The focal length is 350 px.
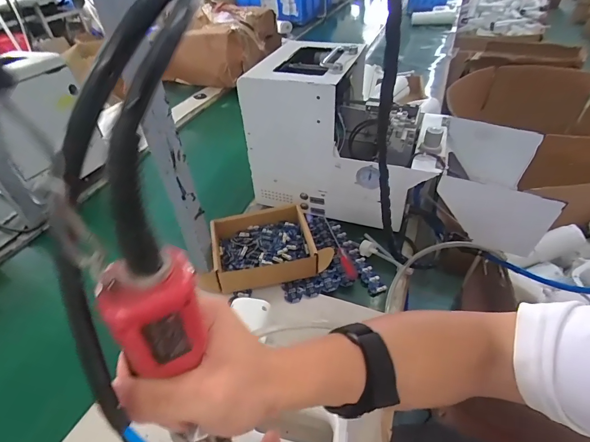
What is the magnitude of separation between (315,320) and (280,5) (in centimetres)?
190.9

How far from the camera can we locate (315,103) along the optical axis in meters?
0.54

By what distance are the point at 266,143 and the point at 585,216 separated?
91.2 cm

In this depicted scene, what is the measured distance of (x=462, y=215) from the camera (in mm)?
570

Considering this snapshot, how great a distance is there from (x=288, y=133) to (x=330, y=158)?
0.275 ft

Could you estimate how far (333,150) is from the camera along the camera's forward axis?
23.18 inches

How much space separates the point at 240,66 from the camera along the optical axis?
1.20 meters

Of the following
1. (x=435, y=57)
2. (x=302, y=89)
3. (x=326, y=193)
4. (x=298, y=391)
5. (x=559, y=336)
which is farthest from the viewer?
(x=435, y=57)

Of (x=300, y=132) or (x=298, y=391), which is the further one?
(x=300, y=132)

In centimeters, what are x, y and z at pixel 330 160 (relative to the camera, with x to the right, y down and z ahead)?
(6.1, -10.6, 60.1)

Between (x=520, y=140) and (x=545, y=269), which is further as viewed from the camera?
(x=545, y=269)

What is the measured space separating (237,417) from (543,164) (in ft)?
3.93

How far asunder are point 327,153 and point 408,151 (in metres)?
0.14

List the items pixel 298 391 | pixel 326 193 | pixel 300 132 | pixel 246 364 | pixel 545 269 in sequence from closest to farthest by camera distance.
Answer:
pixel 246 364 → pixel 298 391 → pixel 300 132 → pixel 326 193 → pixel 545 269

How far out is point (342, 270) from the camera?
585 millimetres

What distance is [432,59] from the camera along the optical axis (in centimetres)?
161.8

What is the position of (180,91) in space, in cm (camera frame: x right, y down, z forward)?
(-46.8, -52.8, 140.9)

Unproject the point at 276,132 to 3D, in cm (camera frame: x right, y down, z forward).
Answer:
(-3.2, -15.3, 59.9)

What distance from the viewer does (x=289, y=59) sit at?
0.61m

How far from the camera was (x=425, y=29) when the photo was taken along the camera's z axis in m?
1.96

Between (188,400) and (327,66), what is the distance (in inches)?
20.49

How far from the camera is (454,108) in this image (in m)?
1.64
